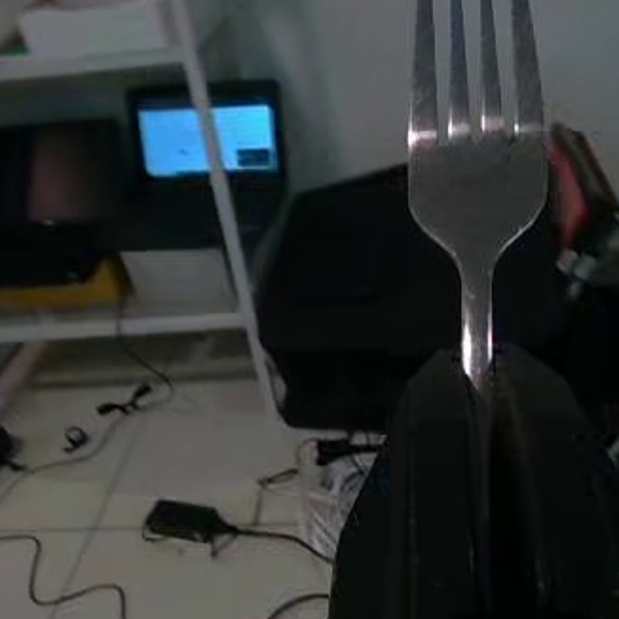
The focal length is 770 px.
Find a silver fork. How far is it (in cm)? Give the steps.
Location: (475, 173)
Edge pixels: (409, 168), (545, 168)
Apparent size = 545 - 409 = 136 px
Physical size ≈ 2.1 cm
Distance from the camera = focal length * physical size / apparent size = 770 * 2.1 / 136 = 11.9 cm
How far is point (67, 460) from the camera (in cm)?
126.0
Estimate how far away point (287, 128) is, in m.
1.311
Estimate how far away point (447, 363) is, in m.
0.096
